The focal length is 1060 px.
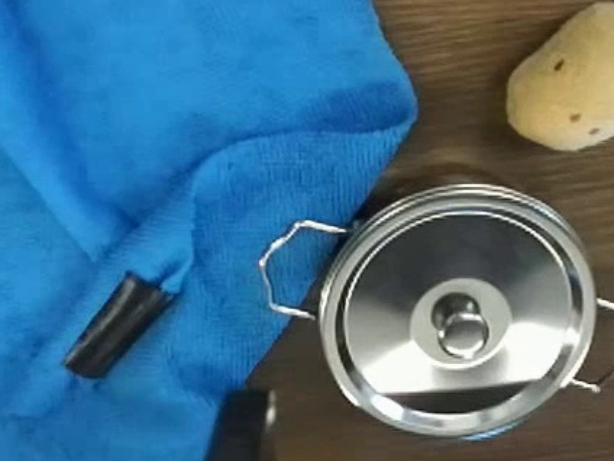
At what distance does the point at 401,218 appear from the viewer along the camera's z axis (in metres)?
0.36

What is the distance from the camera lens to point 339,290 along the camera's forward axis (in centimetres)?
37.5

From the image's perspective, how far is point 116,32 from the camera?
0.36 meters

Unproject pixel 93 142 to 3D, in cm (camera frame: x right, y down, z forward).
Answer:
(-7.2, -2.9, 37.3)

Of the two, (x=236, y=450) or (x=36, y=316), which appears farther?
(x=36, y=316)

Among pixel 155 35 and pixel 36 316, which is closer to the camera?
pixel 155 35

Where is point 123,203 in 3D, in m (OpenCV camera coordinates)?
(-0.064, -0.009, 0.381)

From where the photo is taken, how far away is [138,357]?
1.296 ft

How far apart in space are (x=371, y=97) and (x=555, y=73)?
6.3cm

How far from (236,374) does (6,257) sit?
9.3 cm

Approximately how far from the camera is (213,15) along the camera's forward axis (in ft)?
1.17

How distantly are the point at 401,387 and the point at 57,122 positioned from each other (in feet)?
0.50

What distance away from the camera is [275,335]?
0.40m

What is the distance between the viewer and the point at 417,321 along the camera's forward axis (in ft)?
1.25

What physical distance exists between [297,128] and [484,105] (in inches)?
2.62

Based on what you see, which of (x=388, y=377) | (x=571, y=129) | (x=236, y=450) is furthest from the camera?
(x=388, y=377)

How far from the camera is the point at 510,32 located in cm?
36.7

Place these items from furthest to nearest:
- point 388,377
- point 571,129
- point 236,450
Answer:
point 388,377
point 571,129
point 236,450

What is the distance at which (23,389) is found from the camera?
400 millimetres

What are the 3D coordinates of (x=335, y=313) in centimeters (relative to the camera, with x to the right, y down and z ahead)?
(1.0, 3.0, 37.7)

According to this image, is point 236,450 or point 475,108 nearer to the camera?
point 236,450

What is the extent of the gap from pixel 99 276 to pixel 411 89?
12.7 cm
